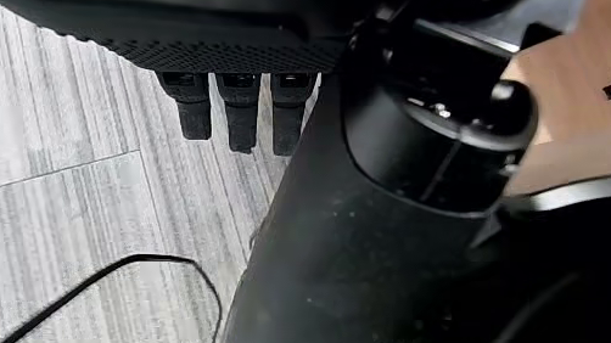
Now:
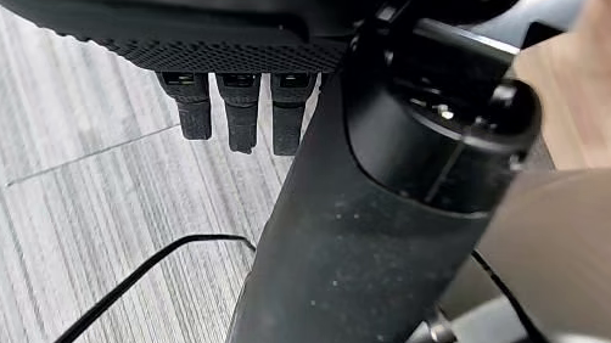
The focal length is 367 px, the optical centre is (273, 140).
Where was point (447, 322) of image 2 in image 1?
moved
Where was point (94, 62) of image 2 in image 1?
[54, 83]
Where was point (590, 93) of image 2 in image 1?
hidden
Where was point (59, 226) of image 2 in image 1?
out of view
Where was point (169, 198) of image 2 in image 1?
[117, 225]
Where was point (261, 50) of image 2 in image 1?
on the gripper
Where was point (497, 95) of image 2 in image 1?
on the gripper
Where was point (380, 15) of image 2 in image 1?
on the gripper
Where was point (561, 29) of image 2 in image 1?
on the gripper
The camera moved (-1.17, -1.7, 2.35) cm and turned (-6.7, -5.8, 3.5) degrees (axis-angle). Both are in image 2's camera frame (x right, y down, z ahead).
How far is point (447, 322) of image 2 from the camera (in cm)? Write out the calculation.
Match in image 1: it moved, so can't triangulate
Estimated depth ~ 6.4 cm
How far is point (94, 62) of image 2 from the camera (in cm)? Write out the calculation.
Match in image 1: (54, 83)
Lens distortion: small
With the camera's turn undone = (54, 83) rotated by (6.7, 5.8, -3.5) degrees = (93, 54)
Disparity in y = 54 - 62 = -8 px, too small to triangulate
Estimated depth ~ 60.2 cm
